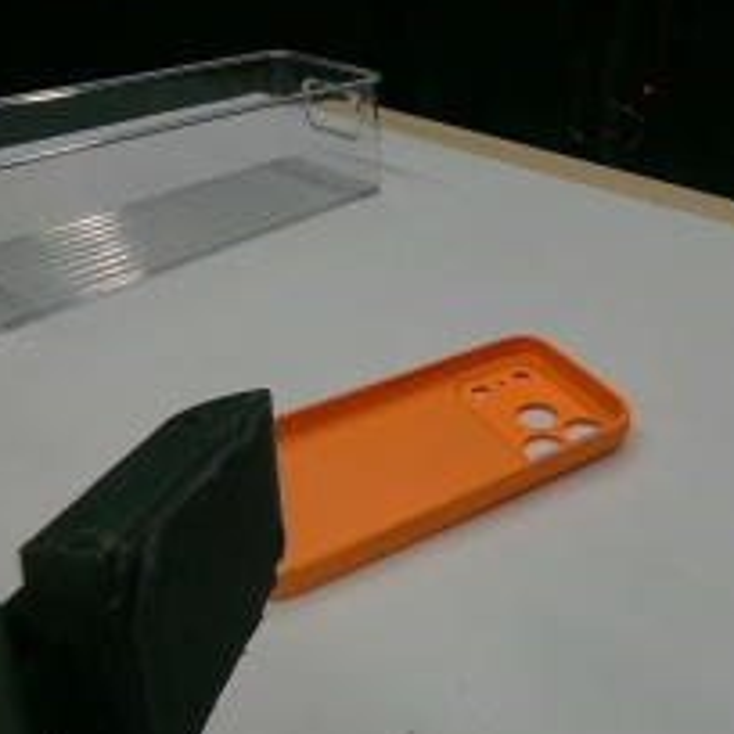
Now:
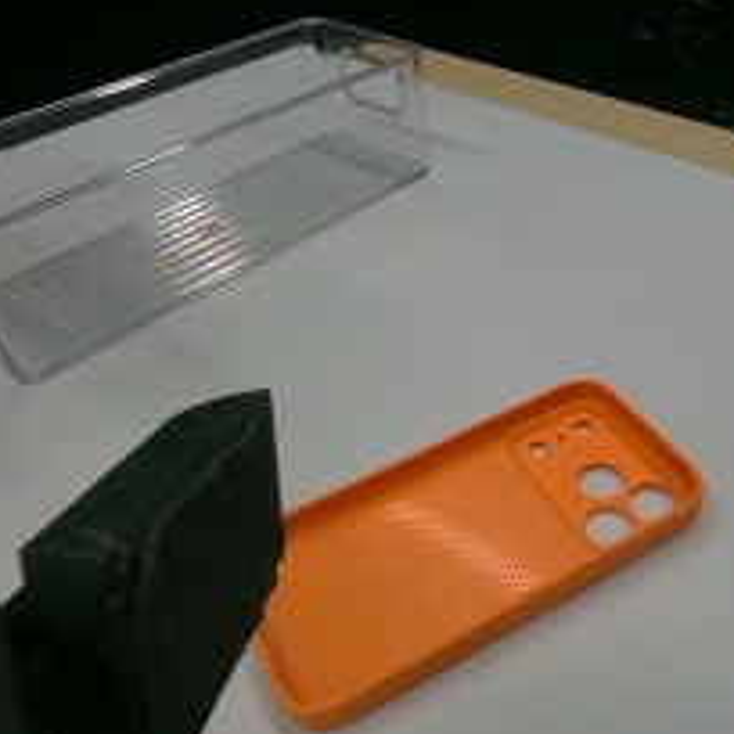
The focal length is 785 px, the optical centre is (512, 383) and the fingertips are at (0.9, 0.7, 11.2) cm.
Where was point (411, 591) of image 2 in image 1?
[359, 490]
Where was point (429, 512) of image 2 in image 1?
[379, 435]
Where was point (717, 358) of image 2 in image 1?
[643, 330]
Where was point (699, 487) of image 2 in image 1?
[625, 414]
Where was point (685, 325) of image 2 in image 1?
[615, 306]
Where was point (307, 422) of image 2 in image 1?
[263, 370]
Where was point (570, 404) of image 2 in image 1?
[510, 358]
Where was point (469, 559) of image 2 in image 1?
[413, 468]
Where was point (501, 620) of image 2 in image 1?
[440, 512]
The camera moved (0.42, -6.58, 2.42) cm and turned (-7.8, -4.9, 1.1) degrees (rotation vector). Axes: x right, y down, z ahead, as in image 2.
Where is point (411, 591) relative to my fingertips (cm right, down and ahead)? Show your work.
Match in image 1: (359, 490)
Lens distortion: small
Corrected for the turn = (359, 490) rotated by (7.8, 4.9, -1.1) degrees = (430, 384)
Disparity in y = 384 − 591 = -207 px
Pixels from centre = 384 − 383 = 1 px
Depth = (focal length × move down − pixels from centre × move ahead) / disparity = (785 × (-6.58) − 1 × 2.42) / (-207) = (-5165.3 − 2.42) / (-207) = -5167.72 / (-207) = 25.0 cm
Right of the camera = (x − centre x) × depth / focal length = (411 − 512) × 25.0 / 785 = -3.2 cm
Down from the camera = (y − centre y) × depth / focal length = (591 − 383) × 25.0 / 785 = 6.6 cm
From the fingertips = (right, down, depth) − fingertips = (-3.2, 6.6, 25.0) − (0.9, 0.7, 11.2) = (-4.1, 5.9, 13.8) cm
Would closing now pinch that exact spot? no
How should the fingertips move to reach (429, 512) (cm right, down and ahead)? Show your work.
Match in image 1: (379, 435)
Lens distortion: small
Corrected for the turn = (379, 435) rotated by (7.8, 4.9, -1.1) degrees = (447, 330)
Disparity in y = 330 − 512 = -182 px
Pixels from centre = 330 − 383 = -53 px
Depth = (focal length × move down − pixels from centre × move ahead) / disparity = (785 × (-6.58) − (-53) × 2.42) / (-182) = (-5165.3 − (-128.26)) / (-182) = -5037.04 / (-182) = 27.7 cm
Right of the camera = (x − centre x) × depth / focal length = (429 − 512) × 27.7 / 785 = -2.9 cm
Down from the camera = (y − centre y) × depth / focal length = (512 − 383) × 27.7 / 785 = 4.6 cm
From the fingertips = (right, down, depth) − fingertips = (-2.9, 4.6, 27.7) − (0.9, 0.7, 11.2) = (-3.8, 3.9, 16.5) cm
Would closing now pinch that exact spot? no
